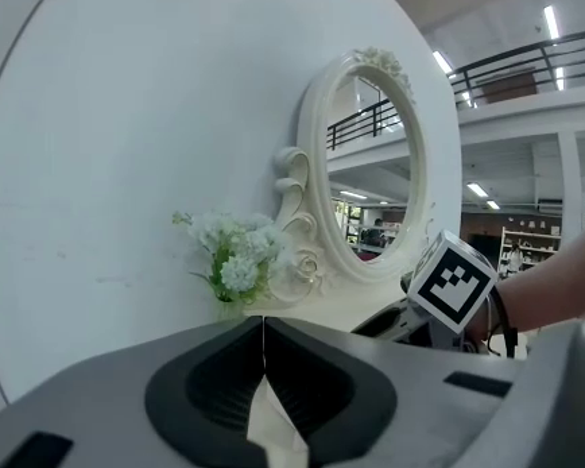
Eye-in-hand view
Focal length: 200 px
Along the depth axis, the spot at pixel (289, 314) lies beyond the spot at pixel (245, 336) by 0.335 metres.
Between the spot at pixel (220, 347) and the spot at pixel (333, 219), the distance is 0.395 metres.
In camera coordinates, the spot at pixel (220, 347) has a depth of 0.074 metres.
The estimated depth of the spot at pixel (372, 349) from the camera is 0.077 metres.
Between the spot at pixel (407, 101) and the spot at pixel (291, 277), the lens is nearest to the spot at pixel (291, 277).
The 3D distance between the spot at pixel (407, 101) and the spot at pixel (291, 277) comes to 0.687 metres.
